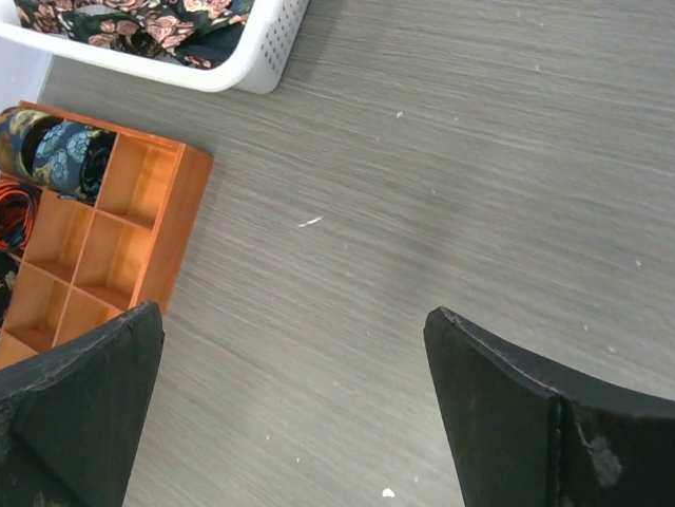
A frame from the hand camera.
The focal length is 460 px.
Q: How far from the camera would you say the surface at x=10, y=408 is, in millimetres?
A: 66 mm.
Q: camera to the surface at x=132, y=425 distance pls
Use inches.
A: 4.6 in.
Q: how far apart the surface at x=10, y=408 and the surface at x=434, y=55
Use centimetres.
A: 41.0 cm.
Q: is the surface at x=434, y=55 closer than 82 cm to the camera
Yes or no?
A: Yes.
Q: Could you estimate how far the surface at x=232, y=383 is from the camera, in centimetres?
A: 43.3 cm.
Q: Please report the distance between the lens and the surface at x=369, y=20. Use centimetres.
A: 42.4 cm.
